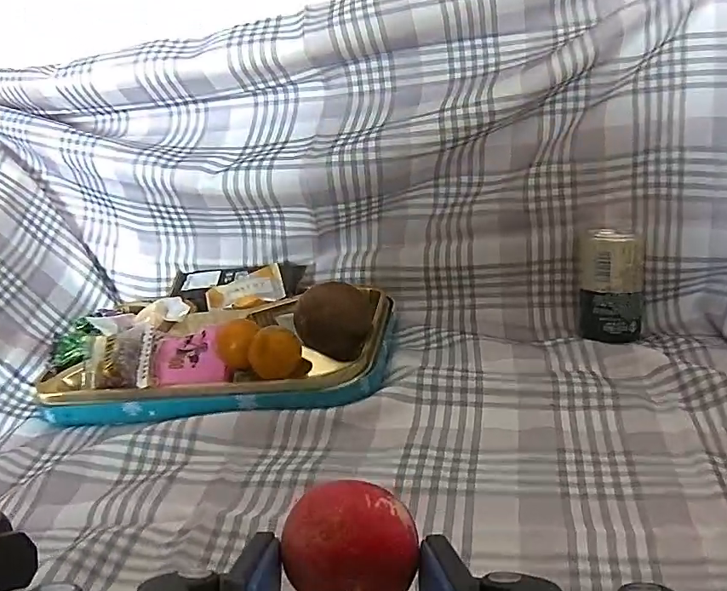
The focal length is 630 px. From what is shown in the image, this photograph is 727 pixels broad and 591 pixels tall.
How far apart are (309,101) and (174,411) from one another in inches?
12.63

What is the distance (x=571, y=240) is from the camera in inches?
21.69

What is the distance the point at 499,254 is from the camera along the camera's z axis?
58.2 cm

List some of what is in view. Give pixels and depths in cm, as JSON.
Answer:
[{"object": "red fruit", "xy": [352, 559], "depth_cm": 12.1}]

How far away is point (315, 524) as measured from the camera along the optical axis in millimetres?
127

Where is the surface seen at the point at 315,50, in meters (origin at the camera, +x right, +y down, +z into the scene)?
(-0.042, -0.223, 0.545)

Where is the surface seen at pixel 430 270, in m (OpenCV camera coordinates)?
(0.064, -0.025, 0.611)

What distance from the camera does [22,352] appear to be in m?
0.55

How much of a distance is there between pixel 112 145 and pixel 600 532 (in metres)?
0.56

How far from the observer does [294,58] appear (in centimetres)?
55.3

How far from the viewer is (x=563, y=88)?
51.2cm

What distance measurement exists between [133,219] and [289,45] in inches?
9.91

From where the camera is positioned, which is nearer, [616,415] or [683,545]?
[683,545]

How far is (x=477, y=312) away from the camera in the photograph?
0.60 m

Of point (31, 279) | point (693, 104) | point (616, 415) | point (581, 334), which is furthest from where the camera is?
point (31, 279)

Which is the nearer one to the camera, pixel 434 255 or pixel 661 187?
pixel 661 187

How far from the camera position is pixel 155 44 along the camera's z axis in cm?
57.9

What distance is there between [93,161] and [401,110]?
311mm
